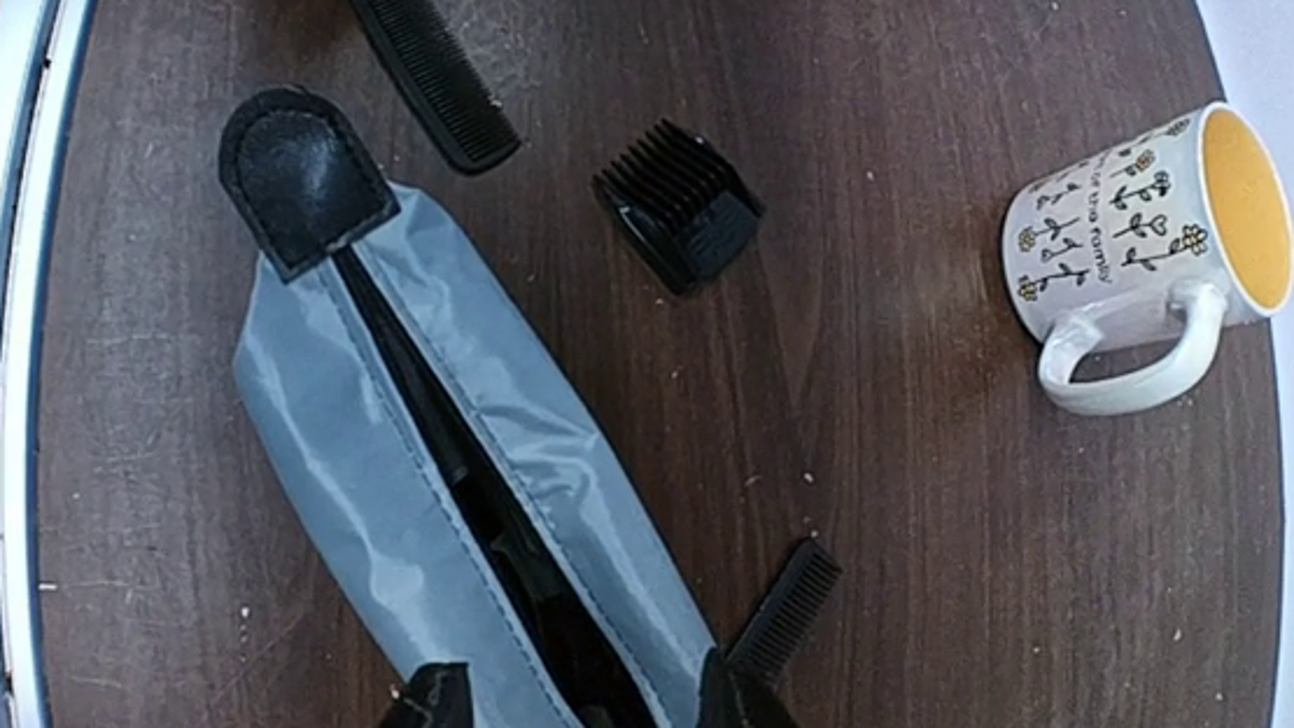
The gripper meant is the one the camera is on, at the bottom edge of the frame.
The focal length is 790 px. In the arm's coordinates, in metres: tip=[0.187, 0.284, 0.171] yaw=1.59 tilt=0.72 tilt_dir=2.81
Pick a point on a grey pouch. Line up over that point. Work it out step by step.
Grey pouch: at (460, 491)
Going straight down, the gripper lands at: (485, 609)
Gap right in the image ≈ -0.005 m
Gap up in the image ≈ 0.026 m
Image right, in the arm's axes = (cos(yaw), sin(yaw)) = (cos(1.59), sin(1.59)) = (-0.019, 1.000)
Image up, in the arm's axes = (-sin(yaw), cos(yaw)) = (-1.000, -0.019)
Move = gap right × image right + gap up × image up = -0.005 × (-0.019, 1.000) + 0.026 × (-1.000, -0.019) = (-0.026, -0.005) m
New position = tip + move = (0.187, 0.284) + (-0.026, -0.005) = (0.161, 0.279) m
Distance to move = √((-0.026)² + (-0.005)²) = 0.026 m
Lined up before moving (within 0.02 m)? 0.026 ≥ 0.02, so no
